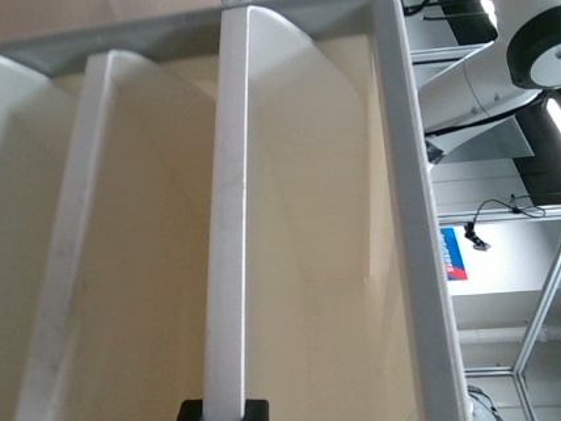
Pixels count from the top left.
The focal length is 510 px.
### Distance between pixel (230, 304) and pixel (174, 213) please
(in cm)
13.7

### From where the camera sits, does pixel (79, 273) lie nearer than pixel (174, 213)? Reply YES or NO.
YES

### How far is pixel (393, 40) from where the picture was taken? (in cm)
21.4

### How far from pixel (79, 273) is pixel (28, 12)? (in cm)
35.8

